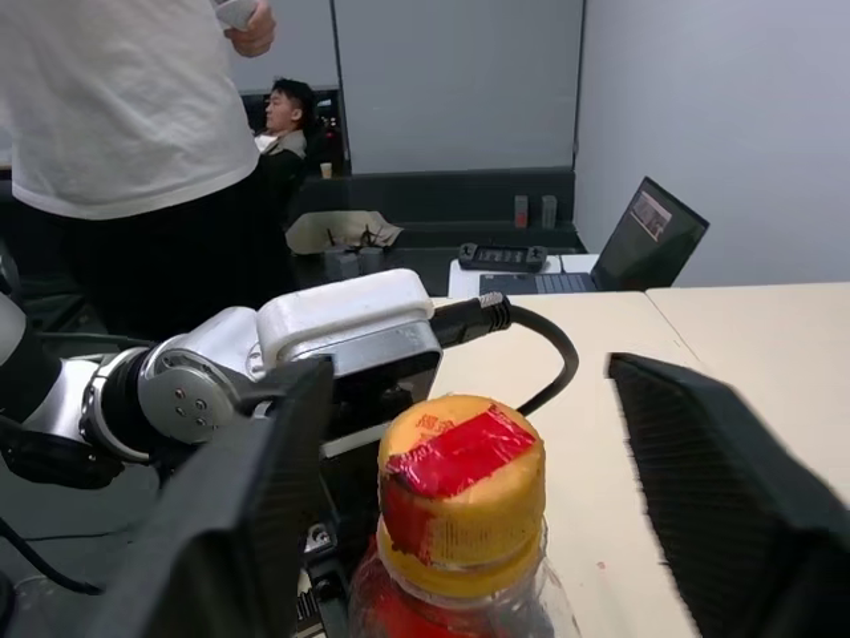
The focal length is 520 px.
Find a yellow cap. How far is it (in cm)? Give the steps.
Pixel: (476, 538)
Edge pixels: (459, 596), (462, 396)
Apparent size = √((462 − 459)² + (596 − 396)²) = 200 px
Real size ≈ 3.5 cm
Depth = focal length × real size ÷ apparent size = 520 × 3.5 ÷ 200 = 9.1 cm
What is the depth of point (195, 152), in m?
0.849
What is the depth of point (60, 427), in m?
0.297
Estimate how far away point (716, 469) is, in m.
0.070
